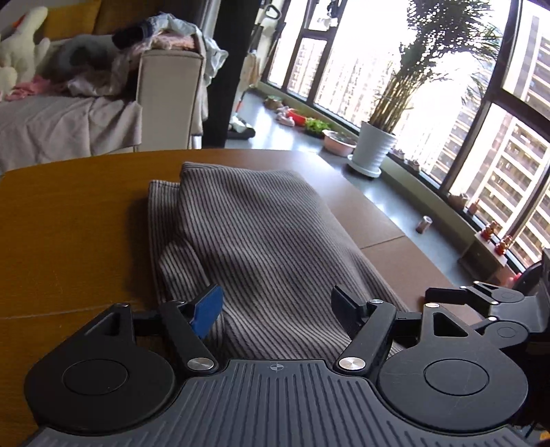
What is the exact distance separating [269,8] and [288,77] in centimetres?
194.7

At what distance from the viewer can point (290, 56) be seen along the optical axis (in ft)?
10.22

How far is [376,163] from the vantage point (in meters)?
1.91

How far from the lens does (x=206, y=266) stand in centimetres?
18.1

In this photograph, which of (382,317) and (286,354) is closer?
(382,317)

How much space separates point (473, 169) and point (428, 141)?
0.45 metres

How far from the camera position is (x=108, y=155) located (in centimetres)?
31.6

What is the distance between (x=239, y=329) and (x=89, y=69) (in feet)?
4.57

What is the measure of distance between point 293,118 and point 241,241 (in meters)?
2.72

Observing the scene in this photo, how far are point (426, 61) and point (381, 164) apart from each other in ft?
3.33

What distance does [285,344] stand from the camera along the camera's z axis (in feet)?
0.48

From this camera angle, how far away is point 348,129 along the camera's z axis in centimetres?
241.6

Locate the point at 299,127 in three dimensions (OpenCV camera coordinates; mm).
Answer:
(260, -1077, 2619)

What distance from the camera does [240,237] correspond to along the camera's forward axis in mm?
208

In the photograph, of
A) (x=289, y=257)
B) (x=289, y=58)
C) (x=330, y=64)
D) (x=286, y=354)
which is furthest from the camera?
(x=289, y=58)

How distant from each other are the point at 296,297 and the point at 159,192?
0.17 metres

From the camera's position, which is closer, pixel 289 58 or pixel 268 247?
pixel 268 247

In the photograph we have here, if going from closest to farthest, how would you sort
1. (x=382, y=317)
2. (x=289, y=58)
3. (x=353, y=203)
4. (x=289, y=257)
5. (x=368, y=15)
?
1. (x=382, y=317)
2. (x=289, y=257)
3. (x=353, y=203)
4. (x=368, y=15)
5. (x=289, y=58)

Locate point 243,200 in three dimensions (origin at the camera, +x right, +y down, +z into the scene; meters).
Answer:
(-0.030, -0.025, 0.241)

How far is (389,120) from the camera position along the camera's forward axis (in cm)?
173.8

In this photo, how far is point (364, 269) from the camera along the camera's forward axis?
0.739ft

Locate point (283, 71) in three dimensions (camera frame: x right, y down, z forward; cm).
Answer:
(12.5, -233.4, 334.0)
